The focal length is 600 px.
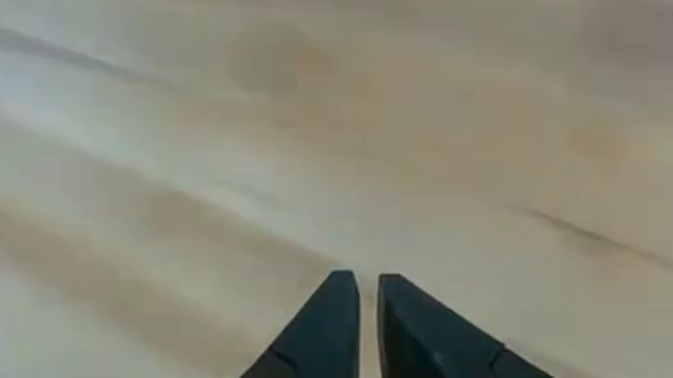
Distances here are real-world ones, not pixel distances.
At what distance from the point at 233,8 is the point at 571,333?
20.0cm

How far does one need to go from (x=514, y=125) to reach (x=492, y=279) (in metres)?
0.058

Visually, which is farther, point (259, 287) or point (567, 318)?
point (259, 287)

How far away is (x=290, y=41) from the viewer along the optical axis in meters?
0.265

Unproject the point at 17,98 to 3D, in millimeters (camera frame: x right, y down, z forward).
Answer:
(-175, -50, 323)

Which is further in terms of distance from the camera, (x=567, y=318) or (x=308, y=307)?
(x=567, y=318)

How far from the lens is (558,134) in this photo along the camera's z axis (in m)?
0.217

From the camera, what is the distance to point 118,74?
0.298 meters

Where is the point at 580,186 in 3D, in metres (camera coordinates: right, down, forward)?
(0.086, -0.001, 0.211)

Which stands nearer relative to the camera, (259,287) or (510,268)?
(510,268)

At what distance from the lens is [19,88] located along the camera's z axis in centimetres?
32.3

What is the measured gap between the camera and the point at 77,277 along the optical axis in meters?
0.286

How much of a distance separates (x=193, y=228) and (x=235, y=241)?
0.90 inches

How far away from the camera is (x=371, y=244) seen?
0.235m

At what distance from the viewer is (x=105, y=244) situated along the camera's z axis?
0.928 feet

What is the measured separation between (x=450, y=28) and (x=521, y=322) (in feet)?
0.380

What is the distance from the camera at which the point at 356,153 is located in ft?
0.801

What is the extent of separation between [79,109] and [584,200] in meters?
0.242

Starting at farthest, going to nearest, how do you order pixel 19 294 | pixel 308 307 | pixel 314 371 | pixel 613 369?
pixel 19 294 > pixel 613 369 > pixel 308 307 > pixel 314 371

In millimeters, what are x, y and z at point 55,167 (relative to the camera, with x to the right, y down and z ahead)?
(-144, -11, 303)

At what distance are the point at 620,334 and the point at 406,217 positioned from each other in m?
0.084

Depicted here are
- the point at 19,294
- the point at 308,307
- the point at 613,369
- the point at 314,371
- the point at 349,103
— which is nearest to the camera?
the point at 314,371

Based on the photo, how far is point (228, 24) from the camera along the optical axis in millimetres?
279
